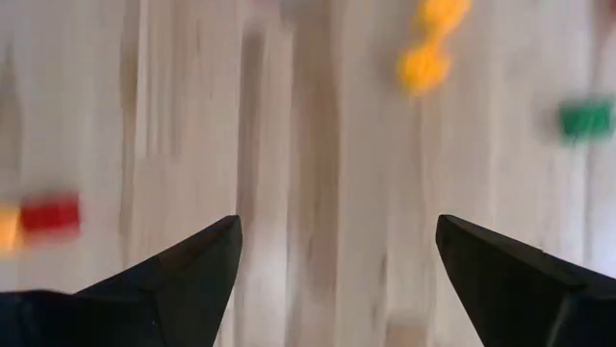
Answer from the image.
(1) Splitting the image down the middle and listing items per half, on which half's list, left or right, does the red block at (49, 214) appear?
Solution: Left.
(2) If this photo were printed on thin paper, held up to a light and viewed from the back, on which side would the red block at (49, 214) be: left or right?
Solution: Right.
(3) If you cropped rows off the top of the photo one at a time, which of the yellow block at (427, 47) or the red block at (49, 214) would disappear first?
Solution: The yellow block.
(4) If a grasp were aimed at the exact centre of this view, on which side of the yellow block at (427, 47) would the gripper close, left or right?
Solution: Left.
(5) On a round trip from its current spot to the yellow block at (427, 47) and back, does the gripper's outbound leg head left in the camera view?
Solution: No.
